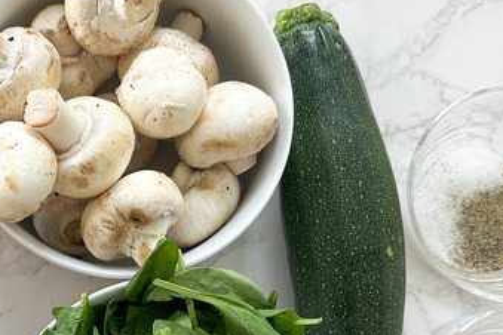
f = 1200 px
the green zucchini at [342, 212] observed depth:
0.54 m
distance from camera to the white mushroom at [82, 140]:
0.50 m
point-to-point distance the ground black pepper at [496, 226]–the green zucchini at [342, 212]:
0.09 m
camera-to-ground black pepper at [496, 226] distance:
0.57 m
